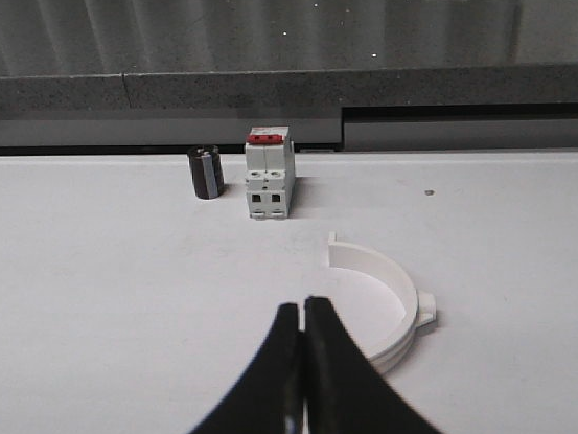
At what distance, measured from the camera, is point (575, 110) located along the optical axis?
1.746 feet

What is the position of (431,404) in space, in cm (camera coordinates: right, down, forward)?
(8.1, 10.6, 29.5)

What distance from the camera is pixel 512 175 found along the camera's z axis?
502 mm

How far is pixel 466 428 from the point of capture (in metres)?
0.281

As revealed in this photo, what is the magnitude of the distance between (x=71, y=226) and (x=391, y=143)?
1.114 feet

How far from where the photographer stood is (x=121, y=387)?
322 mm

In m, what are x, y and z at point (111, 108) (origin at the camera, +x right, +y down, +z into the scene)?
(-0.194, -0.119, 0.565)

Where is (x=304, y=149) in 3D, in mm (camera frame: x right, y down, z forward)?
(18, -78, 587)

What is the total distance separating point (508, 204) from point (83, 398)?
37.1 centimetres

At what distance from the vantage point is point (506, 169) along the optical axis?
513 millimetres

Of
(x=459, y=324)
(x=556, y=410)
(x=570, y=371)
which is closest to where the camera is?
(x=556, y=410)

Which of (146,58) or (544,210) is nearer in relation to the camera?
(544,210)

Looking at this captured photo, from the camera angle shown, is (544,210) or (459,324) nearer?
(459,324)

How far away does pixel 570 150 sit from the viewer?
0.537 metres

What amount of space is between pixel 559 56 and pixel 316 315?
495 mm

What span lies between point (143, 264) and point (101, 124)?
0.244m

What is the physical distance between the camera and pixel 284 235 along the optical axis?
0.445 meters

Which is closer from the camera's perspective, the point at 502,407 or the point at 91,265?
the point at 502,407

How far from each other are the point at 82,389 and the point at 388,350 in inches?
7.36

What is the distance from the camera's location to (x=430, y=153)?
21.86 inches

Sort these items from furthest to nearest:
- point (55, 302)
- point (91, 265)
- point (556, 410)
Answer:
point (91, 265) → point (55, 302) → point (556, 410)

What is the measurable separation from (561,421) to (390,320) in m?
0.113

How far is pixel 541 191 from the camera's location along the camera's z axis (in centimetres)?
47.3
